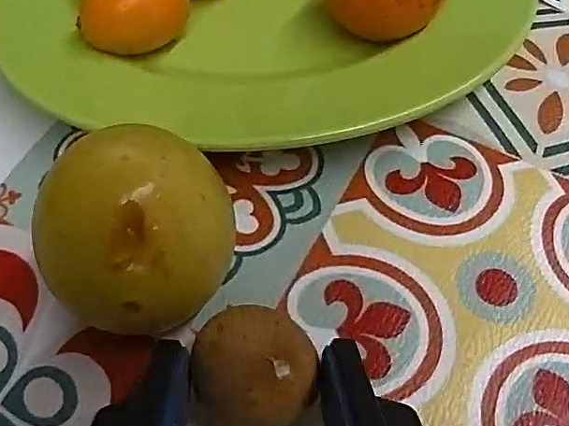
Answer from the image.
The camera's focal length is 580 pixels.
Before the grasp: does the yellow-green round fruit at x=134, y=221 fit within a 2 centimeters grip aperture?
no
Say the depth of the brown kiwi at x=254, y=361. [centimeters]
11.4
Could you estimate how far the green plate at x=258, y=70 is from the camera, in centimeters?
18.9
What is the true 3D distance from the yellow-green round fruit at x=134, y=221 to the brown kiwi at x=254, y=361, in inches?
1.5
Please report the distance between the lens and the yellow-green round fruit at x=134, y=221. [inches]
4.4
